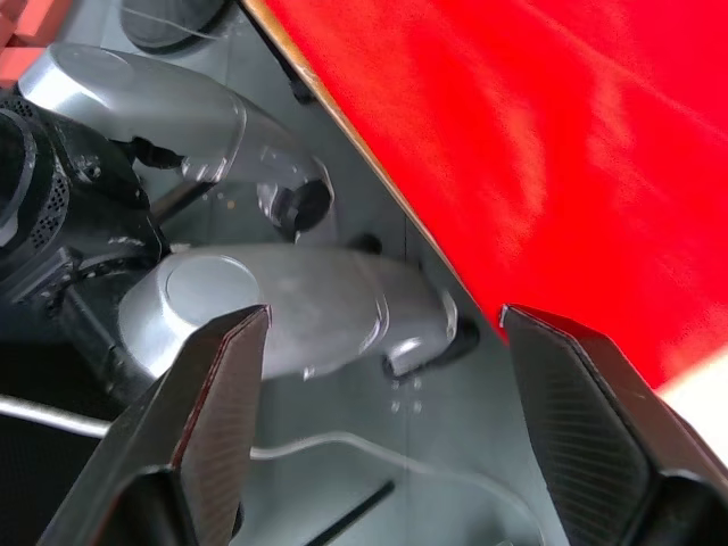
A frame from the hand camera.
depth separation the surface at (x=597, y=390) to the surface at (x=650, y=96)	3 inches
Euclidean distance the surface at (x=485, y=71) to the surface at (x=650, y=96)	2 inches
the surface at (x=216, y=357)–the surface at (x=405, y=431) distance	28 inches
nearest to cam (the surface at (x=609, y=397)|the surface at (x=485, y=71))	the surface at (x=609, y=397)
